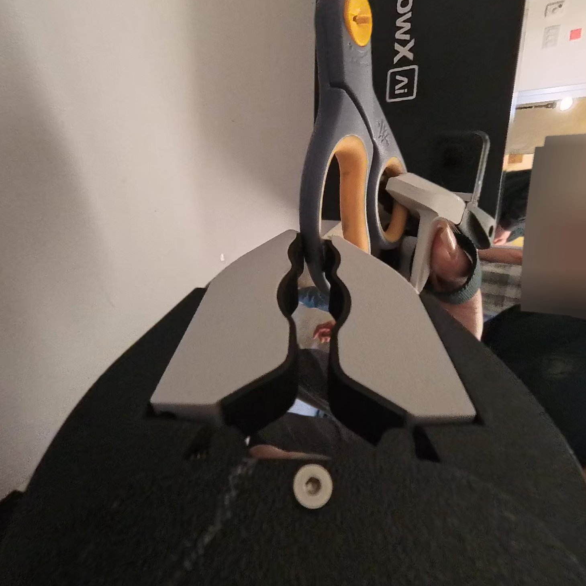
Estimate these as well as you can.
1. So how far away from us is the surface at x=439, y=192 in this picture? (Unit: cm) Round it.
16 cm
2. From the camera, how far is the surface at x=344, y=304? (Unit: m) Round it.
0.09 m
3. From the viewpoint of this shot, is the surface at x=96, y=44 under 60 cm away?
yes
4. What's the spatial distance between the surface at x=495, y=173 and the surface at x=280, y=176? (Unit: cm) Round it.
27 cm
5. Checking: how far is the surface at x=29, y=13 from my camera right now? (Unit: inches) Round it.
8 in
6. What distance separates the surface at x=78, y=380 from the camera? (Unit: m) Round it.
0.28 m
